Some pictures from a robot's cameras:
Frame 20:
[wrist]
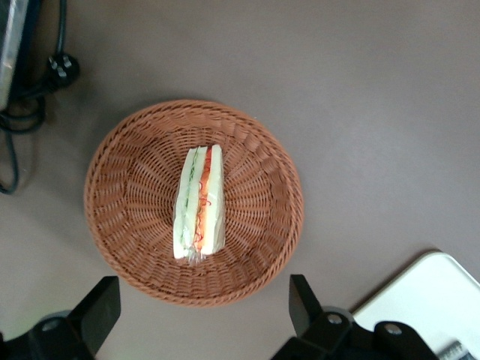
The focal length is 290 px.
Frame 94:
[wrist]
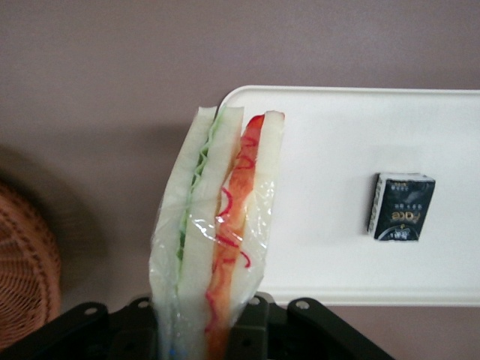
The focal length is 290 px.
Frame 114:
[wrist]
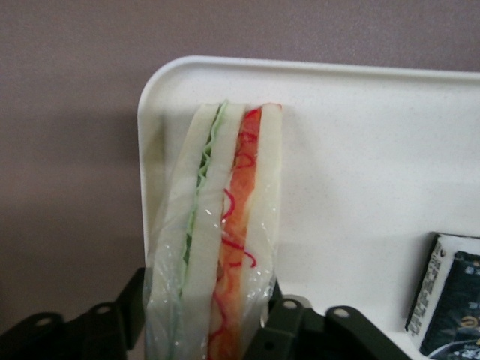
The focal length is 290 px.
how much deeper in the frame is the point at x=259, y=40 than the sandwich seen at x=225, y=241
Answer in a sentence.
The point at x=259, y=40 is more remote from the camera than the sandwich seen at x=225, y=241 by 3.4 cm.
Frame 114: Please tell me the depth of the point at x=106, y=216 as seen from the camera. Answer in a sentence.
The depth of the point at x=106, y=216 is 19.9 cm.
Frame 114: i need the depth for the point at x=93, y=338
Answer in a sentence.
The z-distance from the camera to the point at x=93, y=338 is 8.7 cm.
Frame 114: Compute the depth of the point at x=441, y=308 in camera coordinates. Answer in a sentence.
The point at x=441, y=308 is at a depth of 16.6 cm.
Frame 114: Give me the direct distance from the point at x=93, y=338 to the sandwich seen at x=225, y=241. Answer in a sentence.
The real-world distance between the point at x=93, y=338 and the sandwich seen at x=225, y=241 is approximately 5.7 cm.
